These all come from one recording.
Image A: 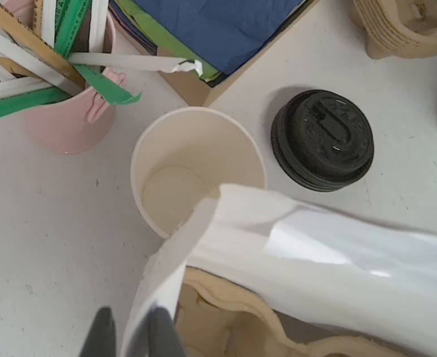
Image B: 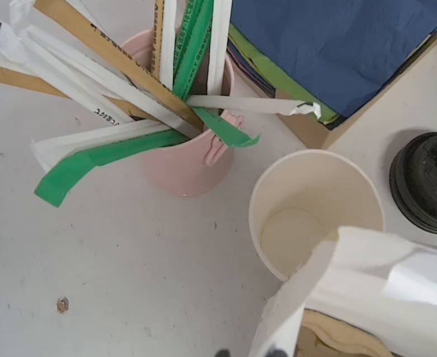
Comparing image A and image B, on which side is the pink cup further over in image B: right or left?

right

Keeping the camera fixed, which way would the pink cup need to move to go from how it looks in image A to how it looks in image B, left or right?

right

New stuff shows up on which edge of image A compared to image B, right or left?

right

